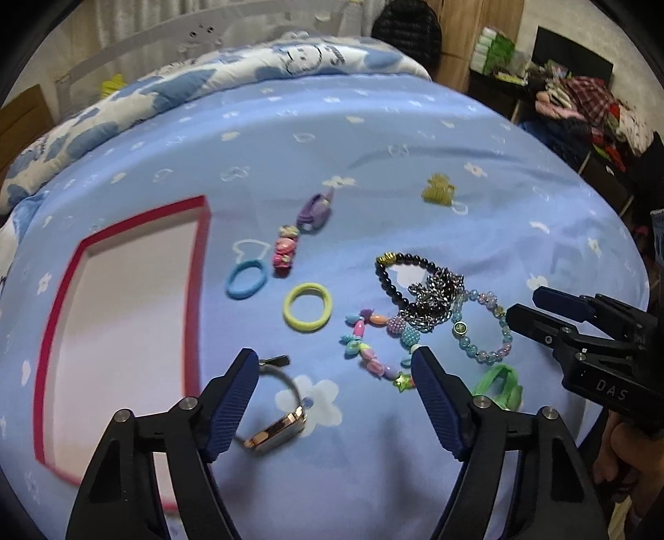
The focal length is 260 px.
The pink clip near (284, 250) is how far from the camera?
About 21.6 cm
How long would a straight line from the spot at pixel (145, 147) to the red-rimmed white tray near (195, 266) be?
About 47.1 cm
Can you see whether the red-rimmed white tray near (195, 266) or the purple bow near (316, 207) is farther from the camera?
The purple bow
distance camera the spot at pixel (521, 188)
About 33.4 cm
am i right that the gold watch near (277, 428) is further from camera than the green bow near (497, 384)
Nope
